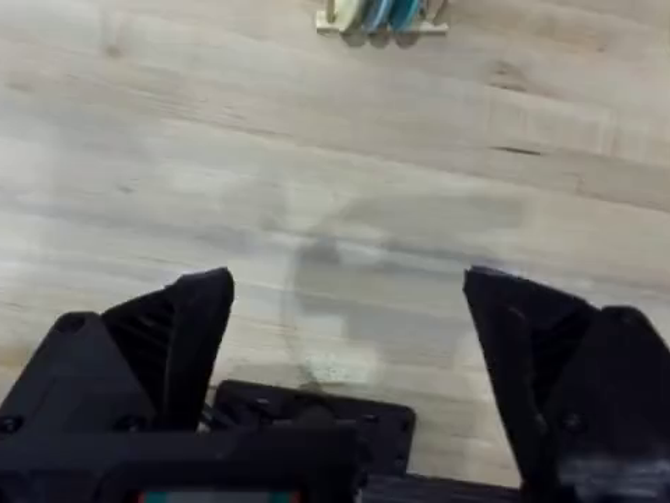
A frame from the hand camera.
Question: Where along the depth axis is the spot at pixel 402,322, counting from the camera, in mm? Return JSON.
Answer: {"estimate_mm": 518}

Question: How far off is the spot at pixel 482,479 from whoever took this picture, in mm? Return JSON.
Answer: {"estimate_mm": 533}

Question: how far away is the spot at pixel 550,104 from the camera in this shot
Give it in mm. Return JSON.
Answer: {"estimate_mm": 507}

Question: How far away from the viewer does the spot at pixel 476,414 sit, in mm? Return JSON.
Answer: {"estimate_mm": 528}

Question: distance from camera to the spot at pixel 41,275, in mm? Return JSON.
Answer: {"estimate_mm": 499}

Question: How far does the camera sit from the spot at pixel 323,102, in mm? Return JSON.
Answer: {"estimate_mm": 498}

